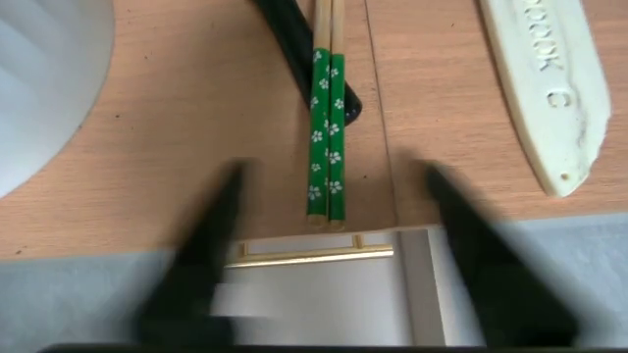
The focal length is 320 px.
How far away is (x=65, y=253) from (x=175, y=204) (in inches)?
2.42

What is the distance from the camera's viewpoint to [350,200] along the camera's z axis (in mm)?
173

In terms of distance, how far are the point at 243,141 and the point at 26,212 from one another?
119 millimetres

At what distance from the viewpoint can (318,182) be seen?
158 mm

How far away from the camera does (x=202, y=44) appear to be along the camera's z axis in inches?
7.75

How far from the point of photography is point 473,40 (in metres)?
0.20

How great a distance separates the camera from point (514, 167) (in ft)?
0.59

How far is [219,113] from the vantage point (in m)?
0.18

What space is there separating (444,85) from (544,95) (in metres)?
0.06

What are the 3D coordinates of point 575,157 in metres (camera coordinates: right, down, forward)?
(0.146, -0.010, 0.175)

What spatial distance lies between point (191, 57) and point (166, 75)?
19 millimetres

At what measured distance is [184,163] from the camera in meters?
0.18

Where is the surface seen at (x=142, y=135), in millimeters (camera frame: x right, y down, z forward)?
(-96, -22, 180)

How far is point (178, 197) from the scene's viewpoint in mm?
172

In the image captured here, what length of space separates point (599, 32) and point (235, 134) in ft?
0.81

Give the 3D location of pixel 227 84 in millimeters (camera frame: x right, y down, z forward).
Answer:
(-51, -54, 189)

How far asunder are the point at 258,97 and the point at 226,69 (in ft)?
0.09

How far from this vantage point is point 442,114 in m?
0.19
